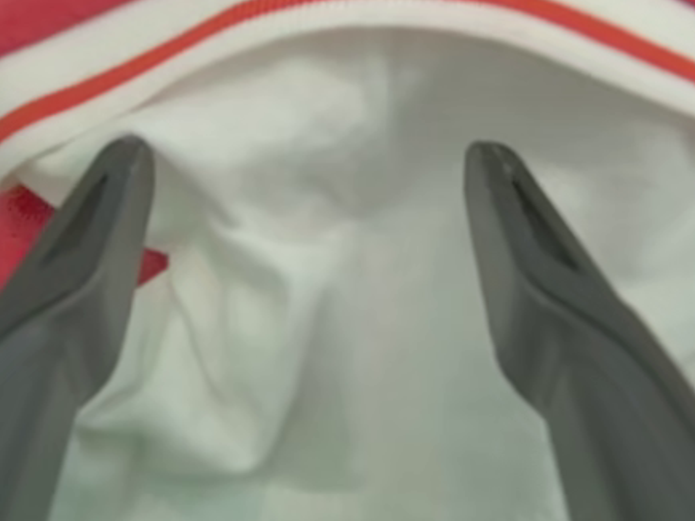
Question: nearer the camera? pixel 341,74 or pixel 349,517
Answer: pixel 341,74

Question: 0.08 m — is pixel 190,497 closer than that to the camera? (Y/N)
Answer: N

Question: Camera-to-pixel 67,157 range? (Unit: m) A rough figure will do.
Answer: 0.11 m

Question: Camera distance of pixel 48,135? (Unit: m) A rough figure will do.
Answer: 0.11 m

Question: How far does pixel 299,128 lie from the point of view of this shot? (Unit: m) A rough figure will do.
Answer: 0.10 m

Question: Pixel 384,229 is how far from the camera? (Unit: m) A rough figure will do.
Answer: 0.11 m

Question: How far are pixel 349,517 and pixel 48,135 from each other? (Unit: m) A rough figure will do.
Answer: 0.07 m

